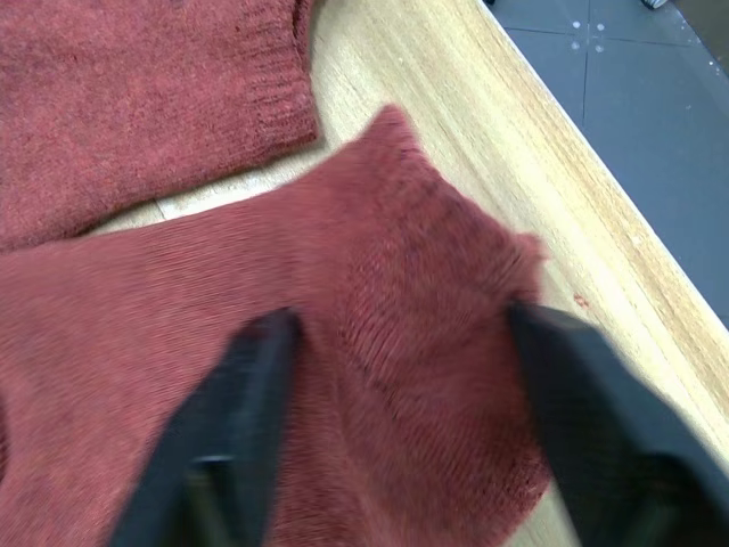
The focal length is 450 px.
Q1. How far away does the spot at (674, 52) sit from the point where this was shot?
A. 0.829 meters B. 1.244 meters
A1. A. 0.829 meters

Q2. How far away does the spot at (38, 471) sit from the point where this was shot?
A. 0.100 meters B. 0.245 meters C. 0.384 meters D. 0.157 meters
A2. A. 0.100 meters

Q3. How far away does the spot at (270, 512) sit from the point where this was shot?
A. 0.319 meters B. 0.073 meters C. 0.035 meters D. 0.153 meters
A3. B. 0.073 meters

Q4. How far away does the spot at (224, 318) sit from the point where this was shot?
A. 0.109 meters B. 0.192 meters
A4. A. 0.109 meters

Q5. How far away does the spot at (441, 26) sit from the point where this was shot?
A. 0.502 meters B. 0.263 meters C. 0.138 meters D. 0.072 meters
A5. C. 0.138 meters

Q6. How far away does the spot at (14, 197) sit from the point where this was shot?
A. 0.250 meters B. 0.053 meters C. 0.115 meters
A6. C. 0.115 meters

